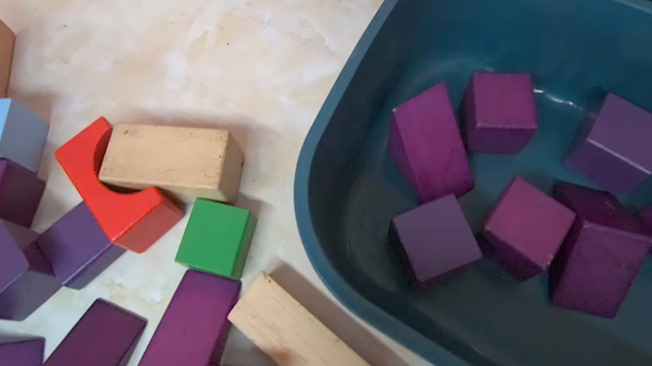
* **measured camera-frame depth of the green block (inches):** 8.2
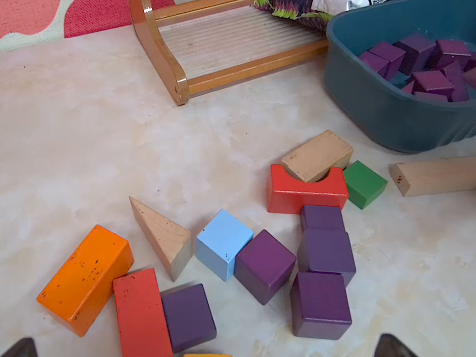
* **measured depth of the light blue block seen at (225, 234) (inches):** 9.2
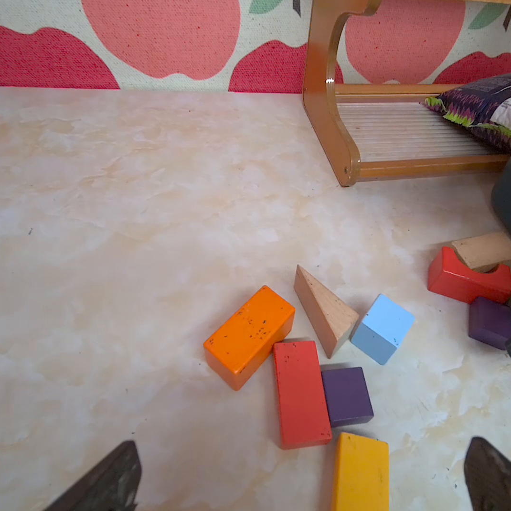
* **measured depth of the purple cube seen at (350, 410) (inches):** 7.9
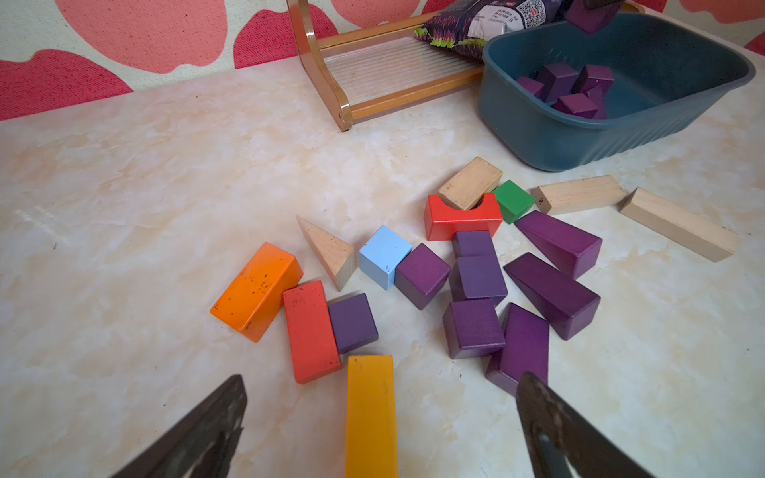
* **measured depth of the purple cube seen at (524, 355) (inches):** 6.8
